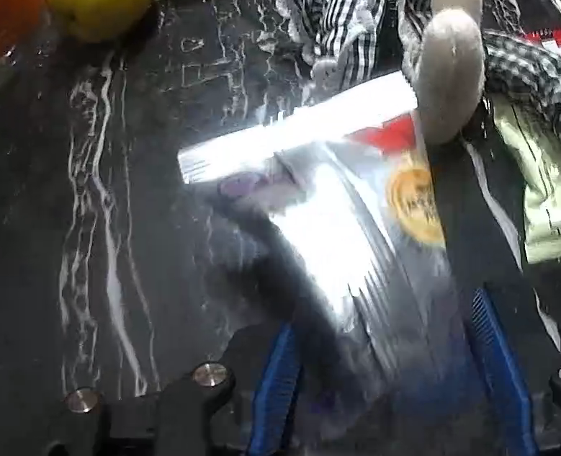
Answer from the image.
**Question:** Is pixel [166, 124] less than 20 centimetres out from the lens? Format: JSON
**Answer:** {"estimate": true}

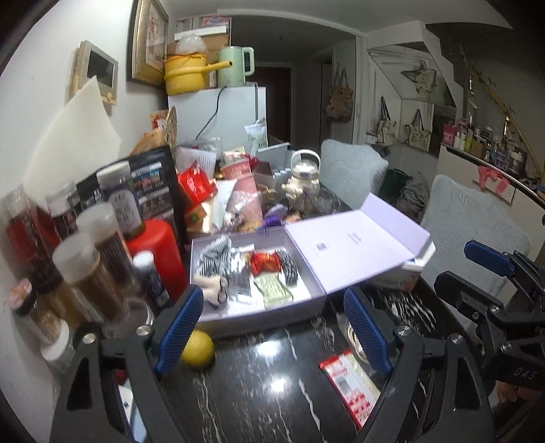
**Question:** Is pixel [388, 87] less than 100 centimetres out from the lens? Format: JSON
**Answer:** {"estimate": false}

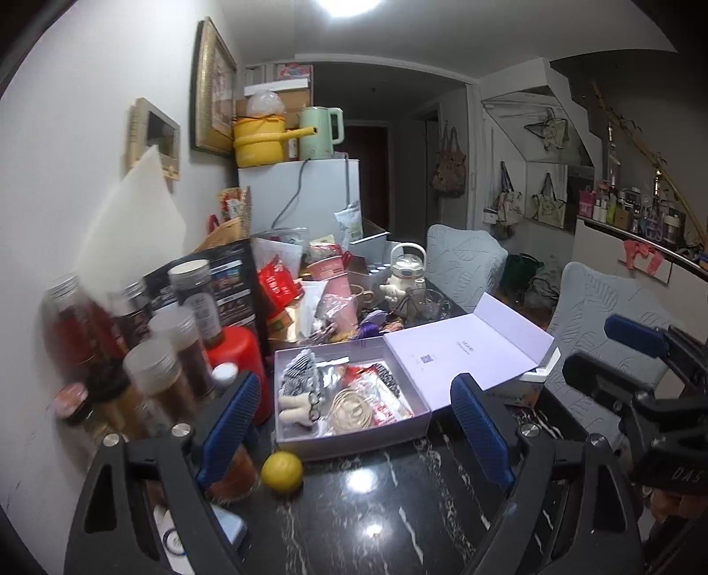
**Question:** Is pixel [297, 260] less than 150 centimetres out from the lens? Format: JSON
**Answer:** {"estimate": true}

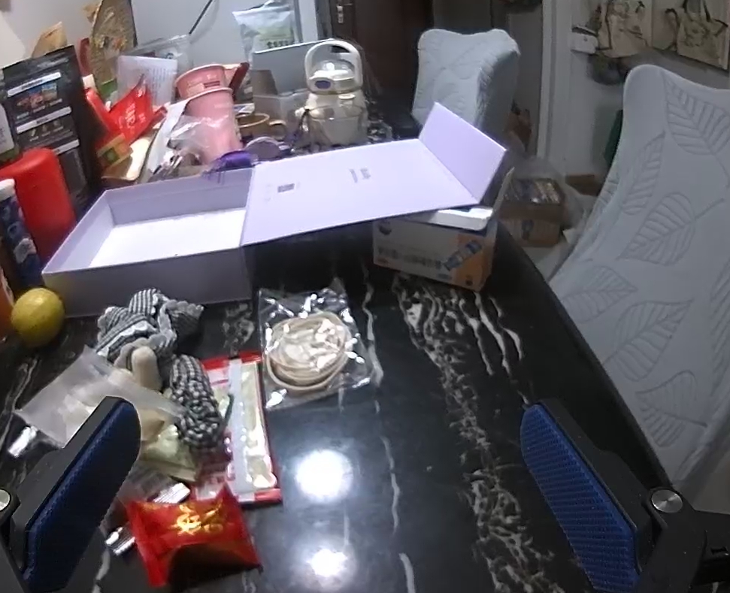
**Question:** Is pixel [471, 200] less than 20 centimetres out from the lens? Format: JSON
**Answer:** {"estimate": false}

